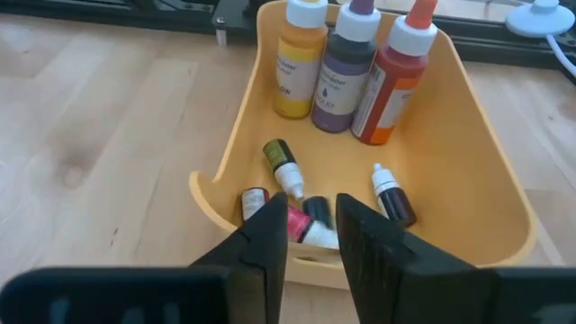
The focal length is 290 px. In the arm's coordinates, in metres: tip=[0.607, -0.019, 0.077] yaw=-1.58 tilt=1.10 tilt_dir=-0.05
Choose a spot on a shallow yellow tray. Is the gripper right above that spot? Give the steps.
Shallow yellow tray: pixel (468, 145)
Spot straight below the gripper: (298, 272)
Gap right in the picture ≈ 0.096 m
Gap up in the picture ≈ 0.061 m
Picture right, in the arm's axes = (cos(yaw), sin(yaw)) = (cos(-1.58), sin(-1.58)) = (-0.009, -1.000)
Picture up, in the arm's axes = (-sin(yaw), cos(yaw)) = (1.000, -0.009)
Move = gap right · picture right + gap up · picture up = 0.096 · (-0.009, -1.000) + 0.061 · (1.000, -0.009) = (0.060, -0.097) m
Goal = tip + move = (0.607, -0.019) + (0.060, -0.097) = (0.667, -0.116) m
Distance to move = √(0.060² + (-0.097)²) = 0.114 m
Lined up (within 0.02 m)? 0.114 ≥ 0.02, so no
